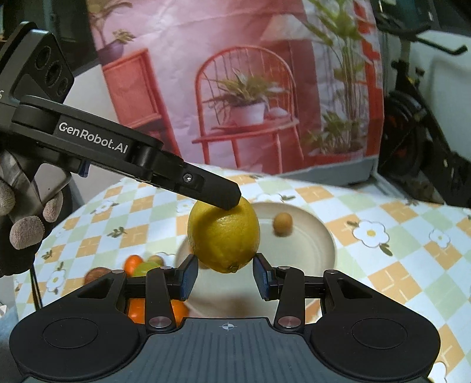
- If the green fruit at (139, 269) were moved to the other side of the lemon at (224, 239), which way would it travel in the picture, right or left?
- right
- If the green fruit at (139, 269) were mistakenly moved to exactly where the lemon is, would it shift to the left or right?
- right
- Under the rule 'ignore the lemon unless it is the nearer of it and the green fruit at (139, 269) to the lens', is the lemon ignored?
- no
